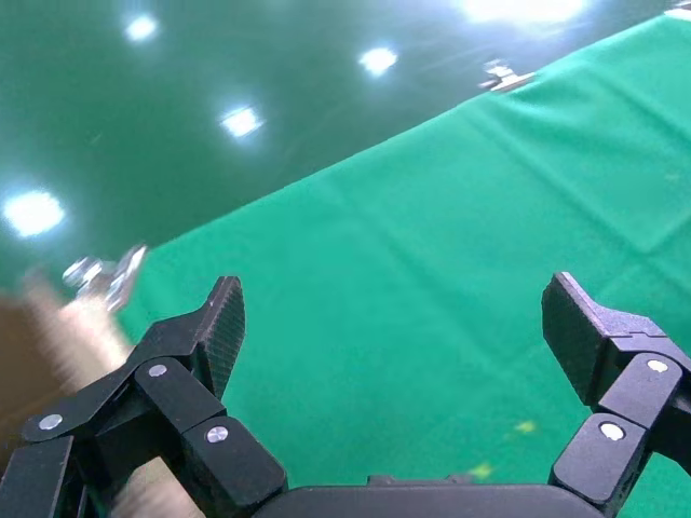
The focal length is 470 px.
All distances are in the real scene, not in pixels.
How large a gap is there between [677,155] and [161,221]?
2.319ft

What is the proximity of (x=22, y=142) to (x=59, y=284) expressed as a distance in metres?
0.20

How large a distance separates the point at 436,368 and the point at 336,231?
18.9 cm

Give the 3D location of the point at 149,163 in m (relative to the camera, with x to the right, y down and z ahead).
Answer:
(-0.229, -0.112, 0.559)

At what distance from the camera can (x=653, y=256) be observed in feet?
1.86

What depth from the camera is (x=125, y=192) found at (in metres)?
0.54

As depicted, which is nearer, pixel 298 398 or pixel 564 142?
pixel 298 398

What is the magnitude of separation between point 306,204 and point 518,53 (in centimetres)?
46.1

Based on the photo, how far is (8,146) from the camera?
1.796 ft

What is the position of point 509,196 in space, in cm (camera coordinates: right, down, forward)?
(20.9, -7.9, 59.3)

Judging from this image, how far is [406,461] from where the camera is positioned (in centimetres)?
42.8

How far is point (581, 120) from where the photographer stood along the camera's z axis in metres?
0.68

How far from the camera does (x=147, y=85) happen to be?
619mm

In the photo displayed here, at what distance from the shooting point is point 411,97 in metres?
0.67

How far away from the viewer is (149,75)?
0.63 meters

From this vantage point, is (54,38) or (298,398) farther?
(54,38)

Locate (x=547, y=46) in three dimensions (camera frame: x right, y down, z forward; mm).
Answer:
(335, -351, 764)

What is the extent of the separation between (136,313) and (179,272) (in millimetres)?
58

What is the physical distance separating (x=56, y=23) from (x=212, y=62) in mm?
221

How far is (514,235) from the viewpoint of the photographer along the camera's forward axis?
564 mm

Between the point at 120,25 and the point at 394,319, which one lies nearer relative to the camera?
the point at 394,319
